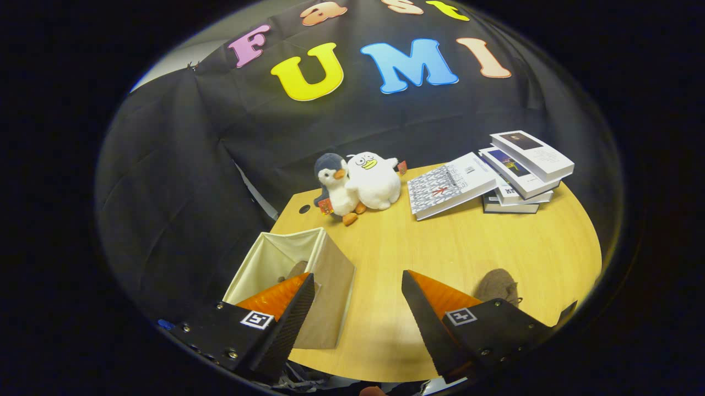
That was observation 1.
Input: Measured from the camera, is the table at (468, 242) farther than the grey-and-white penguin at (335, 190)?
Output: nope
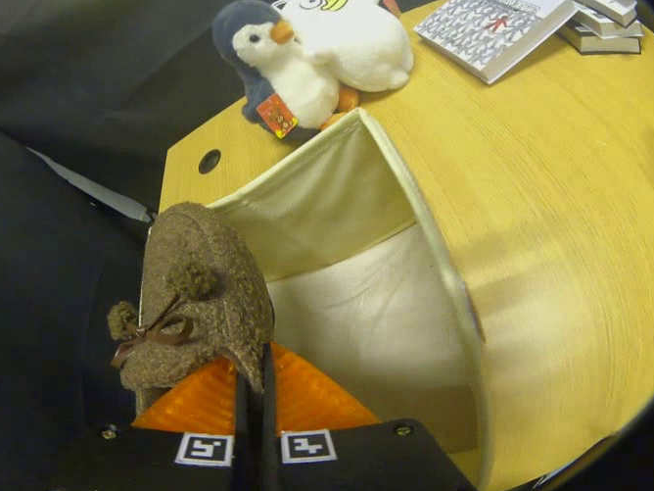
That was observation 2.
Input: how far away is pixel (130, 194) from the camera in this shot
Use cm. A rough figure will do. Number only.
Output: 82
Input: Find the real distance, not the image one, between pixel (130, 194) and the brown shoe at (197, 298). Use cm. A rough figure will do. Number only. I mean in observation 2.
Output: 89
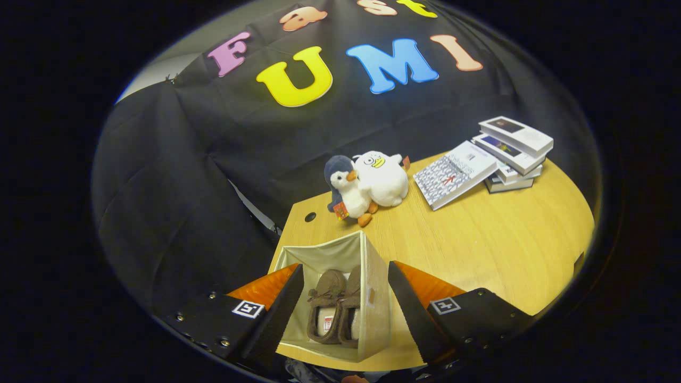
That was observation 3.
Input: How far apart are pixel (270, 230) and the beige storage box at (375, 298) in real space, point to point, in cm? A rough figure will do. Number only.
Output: 92
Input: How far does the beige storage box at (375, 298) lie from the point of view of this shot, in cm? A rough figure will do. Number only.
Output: 24
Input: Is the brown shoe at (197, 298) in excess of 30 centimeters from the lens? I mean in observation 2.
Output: nope
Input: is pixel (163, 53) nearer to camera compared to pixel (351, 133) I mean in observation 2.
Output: nope
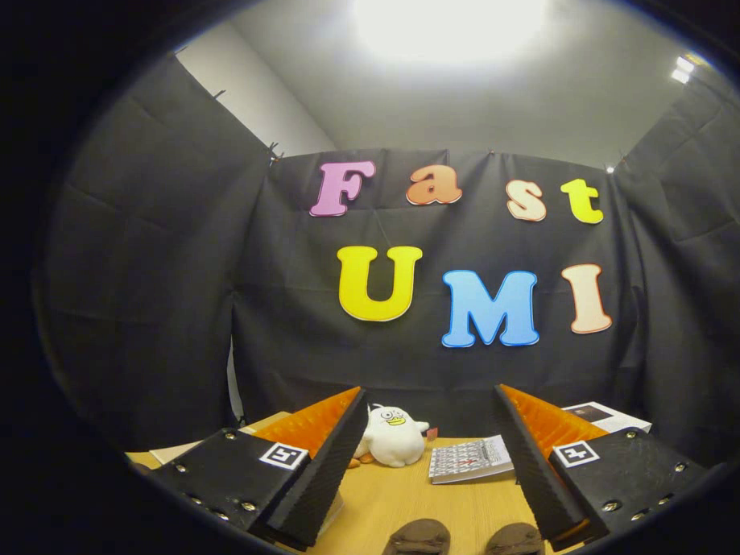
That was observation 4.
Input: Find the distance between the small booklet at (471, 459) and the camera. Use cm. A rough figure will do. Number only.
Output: 42
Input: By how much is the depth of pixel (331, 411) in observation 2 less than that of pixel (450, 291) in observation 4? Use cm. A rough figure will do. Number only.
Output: 80
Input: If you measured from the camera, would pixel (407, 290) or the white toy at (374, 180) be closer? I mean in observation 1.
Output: pixel (407, 290)
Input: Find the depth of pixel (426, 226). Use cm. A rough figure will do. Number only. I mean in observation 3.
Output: 43
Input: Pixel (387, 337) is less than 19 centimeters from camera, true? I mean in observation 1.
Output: nope
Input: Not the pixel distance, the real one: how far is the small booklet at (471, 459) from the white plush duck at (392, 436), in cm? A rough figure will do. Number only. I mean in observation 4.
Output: 19
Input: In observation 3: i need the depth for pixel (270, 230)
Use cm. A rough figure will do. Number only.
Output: 100
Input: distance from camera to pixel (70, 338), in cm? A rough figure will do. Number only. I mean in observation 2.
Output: 51
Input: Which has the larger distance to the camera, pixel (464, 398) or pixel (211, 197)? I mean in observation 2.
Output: pixel (211, 197)
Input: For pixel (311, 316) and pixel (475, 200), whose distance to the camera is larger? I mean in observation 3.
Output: pixel (475, 200)
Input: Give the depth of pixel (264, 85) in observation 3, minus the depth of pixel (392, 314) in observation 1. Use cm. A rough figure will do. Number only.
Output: 27
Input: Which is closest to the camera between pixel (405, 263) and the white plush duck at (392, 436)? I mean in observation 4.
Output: white plush duck at (392, 436)
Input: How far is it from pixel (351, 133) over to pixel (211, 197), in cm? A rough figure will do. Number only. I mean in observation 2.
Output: 37
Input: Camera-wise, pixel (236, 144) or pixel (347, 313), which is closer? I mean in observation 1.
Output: pixel (347, 313)
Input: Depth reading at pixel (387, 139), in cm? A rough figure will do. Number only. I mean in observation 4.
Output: 227
